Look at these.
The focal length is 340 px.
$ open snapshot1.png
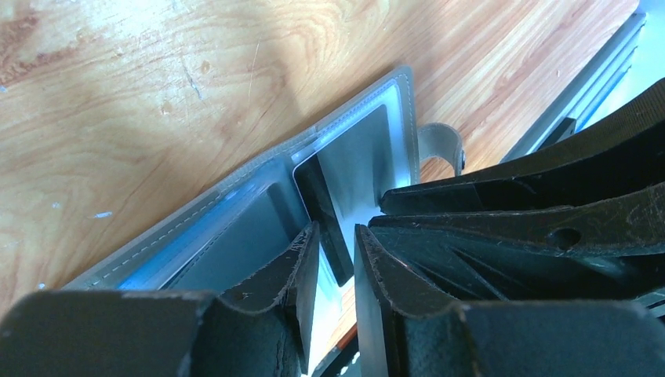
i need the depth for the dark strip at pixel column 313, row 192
14.3 cm

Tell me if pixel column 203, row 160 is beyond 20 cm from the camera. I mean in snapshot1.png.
no

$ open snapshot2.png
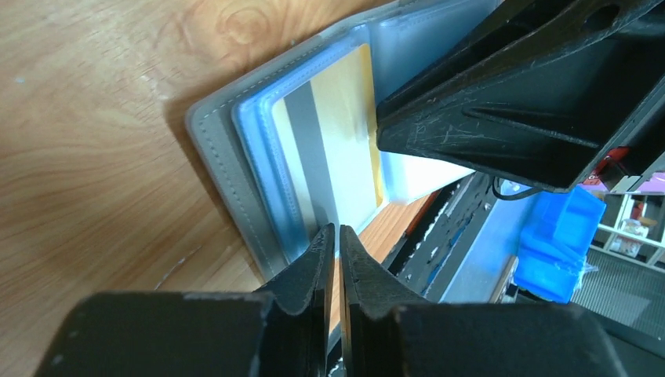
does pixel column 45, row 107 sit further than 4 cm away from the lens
yes

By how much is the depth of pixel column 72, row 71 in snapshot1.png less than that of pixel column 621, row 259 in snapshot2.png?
381.8 cm

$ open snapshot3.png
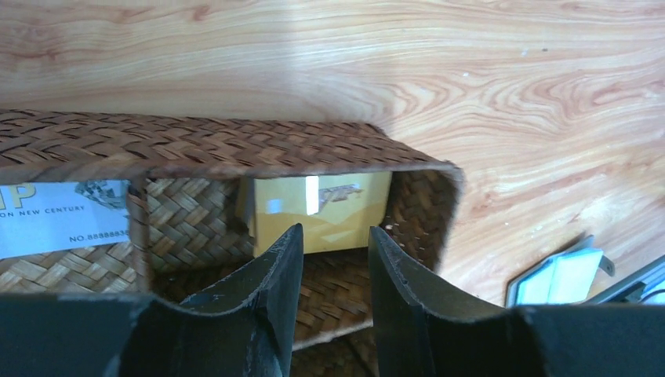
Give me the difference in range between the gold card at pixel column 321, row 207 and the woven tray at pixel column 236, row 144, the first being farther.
5.8 cm

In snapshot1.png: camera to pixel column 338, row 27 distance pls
12.8 cm

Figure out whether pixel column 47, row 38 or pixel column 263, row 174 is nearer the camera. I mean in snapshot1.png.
pixel column 47, row 38

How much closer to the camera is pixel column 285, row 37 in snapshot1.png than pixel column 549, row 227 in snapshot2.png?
52.2 cm

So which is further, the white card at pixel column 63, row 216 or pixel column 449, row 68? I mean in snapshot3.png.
pixel column 449, row 68

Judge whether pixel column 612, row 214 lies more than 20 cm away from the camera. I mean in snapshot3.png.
yes

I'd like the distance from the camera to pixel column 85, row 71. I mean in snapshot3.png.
15.0 cm

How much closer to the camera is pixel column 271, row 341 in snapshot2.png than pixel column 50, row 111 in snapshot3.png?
11.4 cm

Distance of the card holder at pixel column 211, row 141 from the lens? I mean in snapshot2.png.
9.9 cm

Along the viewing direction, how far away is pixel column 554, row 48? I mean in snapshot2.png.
10.5 cm

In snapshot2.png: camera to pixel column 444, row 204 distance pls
28.6 cm

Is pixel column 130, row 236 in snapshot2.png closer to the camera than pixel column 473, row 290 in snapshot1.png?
yes

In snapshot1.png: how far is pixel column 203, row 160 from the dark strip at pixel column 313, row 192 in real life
4.7 cm

